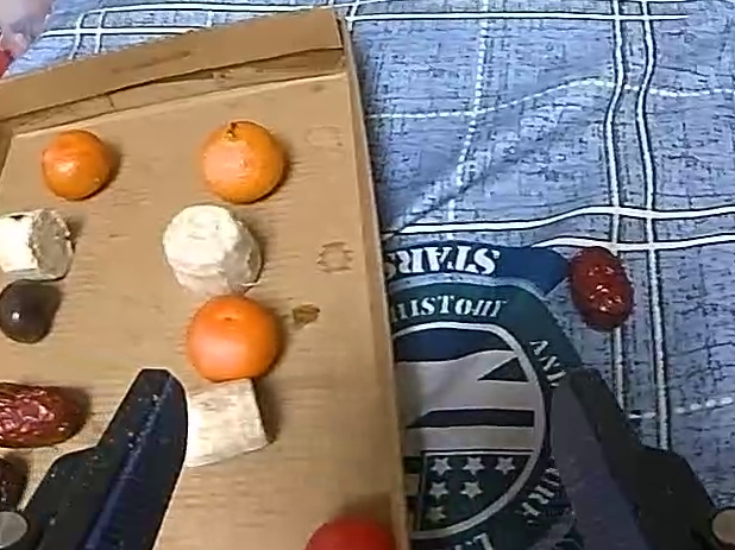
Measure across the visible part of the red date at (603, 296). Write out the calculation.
Real span: about 3.2 cm
Edge pixels: (587, 247), (614, 328)
Apparent span = sqrt((614 - 587)^2 + (328 - 247)^2) = 85 px
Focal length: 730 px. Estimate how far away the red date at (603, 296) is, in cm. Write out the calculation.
Distance = focal length * real span / apparent span = 730 * 3.2 / 85 = 27.5 cm
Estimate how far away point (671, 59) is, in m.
0.328
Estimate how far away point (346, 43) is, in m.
0.328
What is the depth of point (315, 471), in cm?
24.4
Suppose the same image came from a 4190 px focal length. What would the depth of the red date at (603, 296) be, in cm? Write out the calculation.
Distance = focal length * real span / apparent span = 4190 * 3.2 / 85 = 157.7 cm
